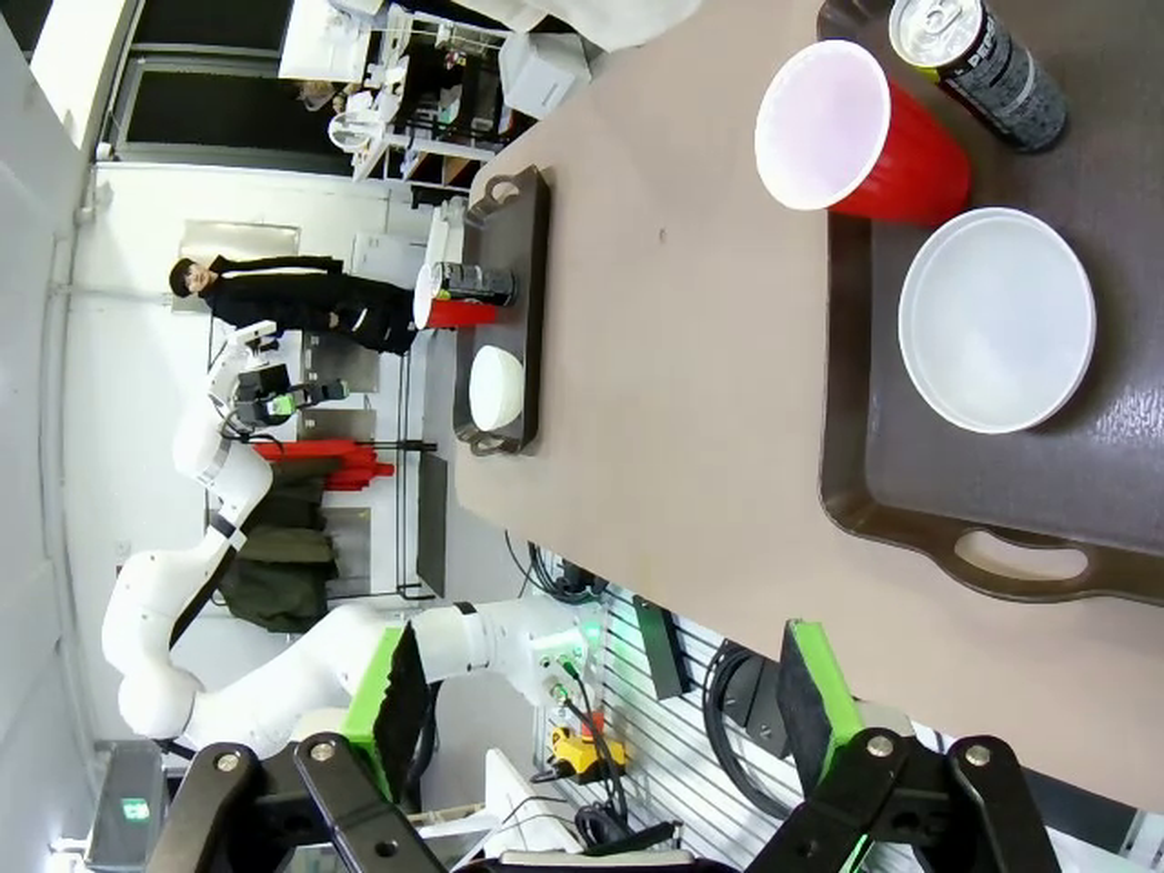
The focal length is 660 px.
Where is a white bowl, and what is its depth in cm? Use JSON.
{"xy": [499, 373], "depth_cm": 86.4}
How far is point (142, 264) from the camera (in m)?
3.388
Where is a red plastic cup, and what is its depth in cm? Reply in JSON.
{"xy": [846, 144], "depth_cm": 31.2}
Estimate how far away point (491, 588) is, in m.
3.331
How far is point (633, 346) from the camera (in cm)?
65.9
